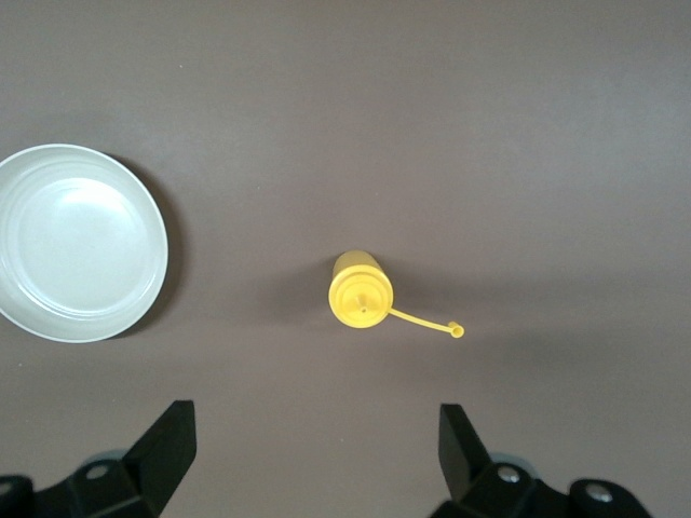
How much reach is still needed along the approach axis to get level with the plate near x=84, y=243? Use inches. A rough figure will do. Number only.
11
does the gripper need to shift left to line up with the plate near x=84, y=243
Yes
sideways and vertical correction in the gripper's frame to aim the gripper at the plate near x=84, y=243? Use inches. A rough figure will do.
left by 10 / up by 2
